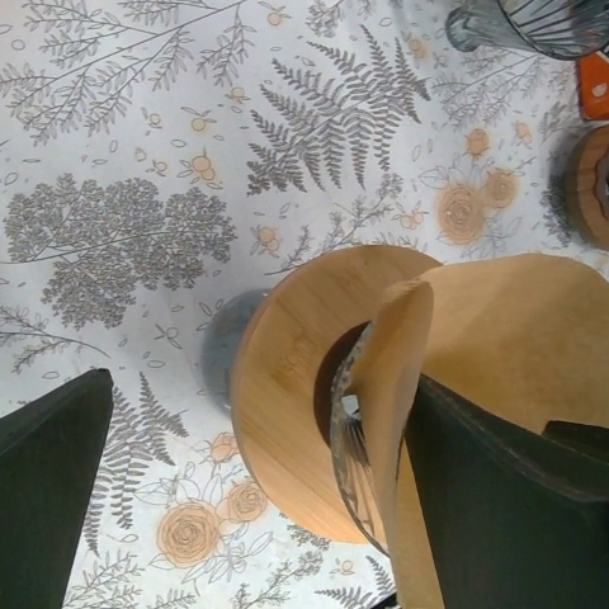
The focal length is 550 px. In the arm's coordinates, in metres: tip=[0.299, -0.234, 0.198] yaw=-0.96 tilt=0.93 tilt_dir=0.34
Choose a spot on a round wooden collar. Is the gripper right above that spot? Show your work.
Round wooden collar: at (324, 301)
Spot straight below the gripper: (153, 345)
Error right in the picture ≈ 0.043 m
Error up in the picture ≈ 0.023 m
Picture right, in the arm's axes = (cos(yaw), sin(yaw)) = (cos(-0.96), sin(-0.96)) = (0.574, -0.819)
Picture up, in the arm's axes = (-sin(yaw), cos(yaw)) = (0.819, 0.574)
Move = error right * picture right + error up * picture up = 0.043 * (0.574, -0.819) + 0.023 * (0.819, 0.574) = (0.044, -0.022) m
Target = tip + move = (0.299, -0.234) + (0.044, -0.022) = (0.343, -0.256) m
Distance to move = sqrt(0.044^2 + (-0.022)^2) = 0.049 m
Lined up (within 0.02 m)? 0.049 >= 0.02, so no
